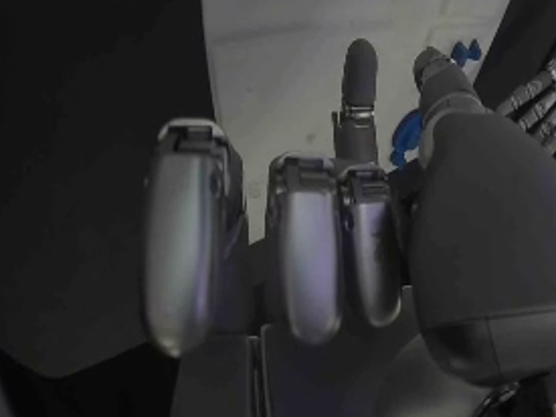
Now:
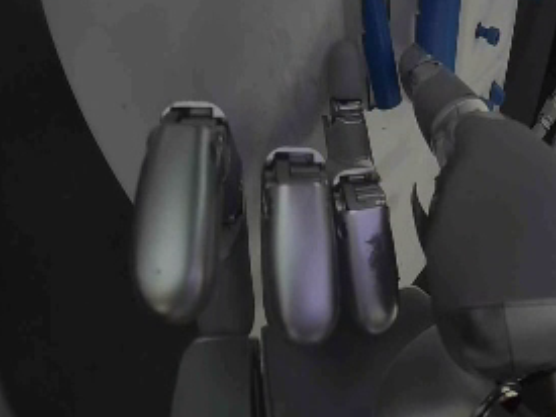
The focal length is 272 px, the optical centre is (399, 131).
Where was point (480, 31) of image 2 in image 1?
out of view
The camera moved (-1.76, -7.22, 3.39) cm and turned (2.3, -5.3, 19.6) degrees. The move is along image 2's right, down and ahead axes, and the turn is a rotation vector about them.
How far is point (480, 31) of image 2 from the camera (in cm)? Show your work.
In image 1: out of view, so can't triangulate
Depth by eye ≈ 23.5 cm
